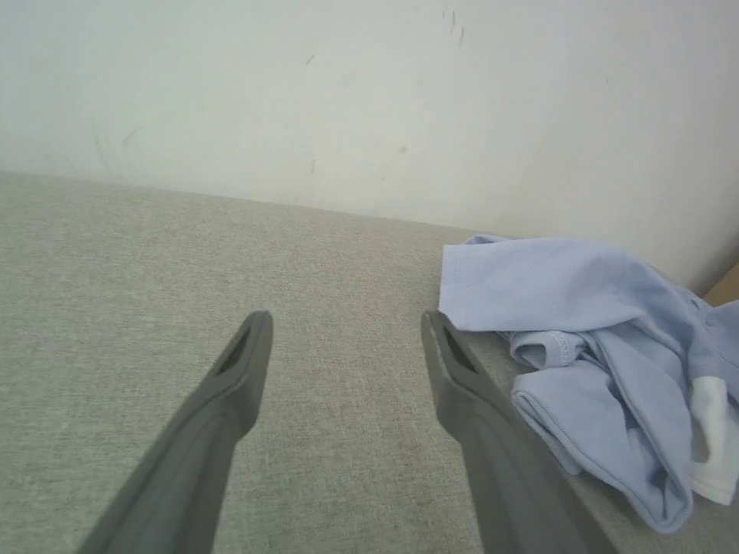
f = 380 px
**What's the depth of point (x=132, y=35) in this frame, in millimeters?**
It's about 381 mm away.

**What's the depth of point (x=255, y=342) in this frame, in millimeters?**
It's about 91 mm away.

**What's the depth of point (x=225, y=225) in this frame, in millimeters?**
It's about 314 mm away.

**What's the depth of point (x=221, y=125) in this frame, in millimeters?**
It's about 462 mm away.

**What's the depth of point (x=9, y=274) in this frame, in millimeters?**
It's about 203 mm away.

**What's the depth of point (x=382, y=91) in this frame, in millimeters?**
It's about 484 mm away.

